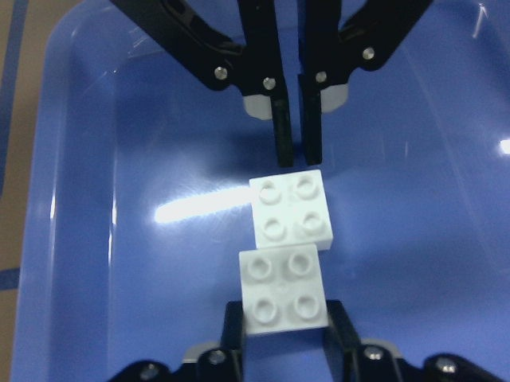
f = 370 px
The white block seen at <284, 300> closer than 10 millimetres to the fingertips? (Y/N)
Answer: N
